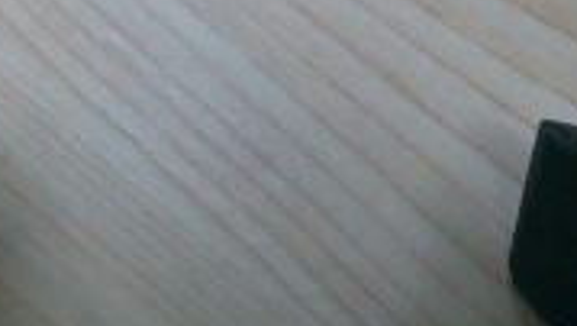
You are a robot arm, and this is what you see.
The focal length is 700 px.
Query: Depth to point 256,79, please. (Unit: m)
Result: 0.117 meters
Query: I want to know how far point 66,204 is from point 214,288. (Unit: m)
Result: 0.026 meters
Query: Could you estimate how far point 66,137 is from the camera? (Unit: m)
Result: 0.107 meters
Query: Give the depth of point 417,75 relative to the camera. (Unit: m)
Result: 0.121 meters
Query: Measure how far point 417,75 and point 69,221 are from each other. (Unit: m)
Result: 0.062 meters
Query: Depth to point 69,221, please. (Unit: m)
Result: 0.101 meters
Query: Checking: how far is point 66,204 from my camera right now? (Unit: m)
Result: 0.102 meters
